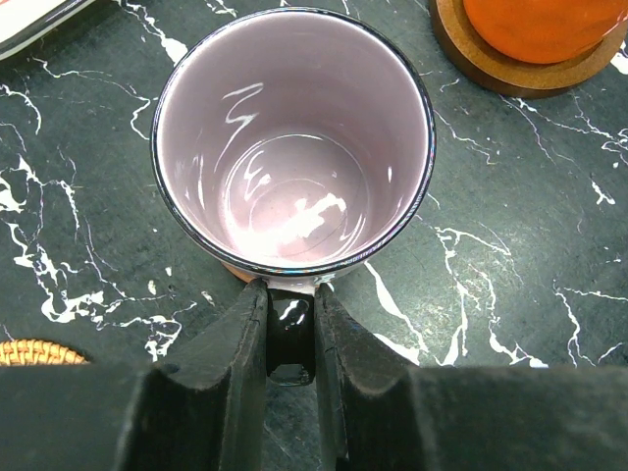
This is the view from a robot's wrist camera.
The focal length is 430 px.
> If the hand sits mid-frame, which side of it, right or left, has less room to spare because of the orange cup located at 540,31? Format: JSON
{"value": "right"}
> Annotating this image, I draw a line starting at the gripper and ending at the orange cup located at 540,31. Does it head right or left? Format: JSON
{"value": "right"}
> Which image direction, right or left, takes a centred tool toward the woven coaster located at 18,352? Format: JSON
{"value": "left"}
